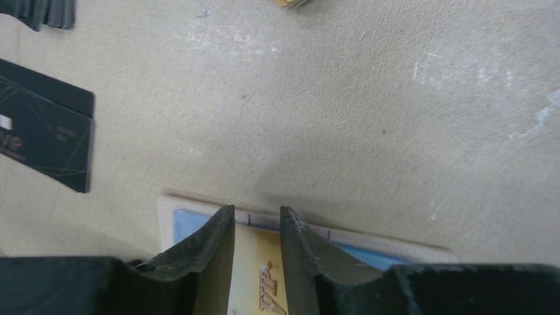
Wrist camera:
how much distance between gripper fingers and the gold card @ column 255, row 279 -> roughly 46 millimetres
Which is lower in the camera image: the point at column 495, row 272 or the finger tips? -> the point at column 495, row 272
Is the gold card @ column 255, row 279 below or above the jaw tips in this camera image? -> below
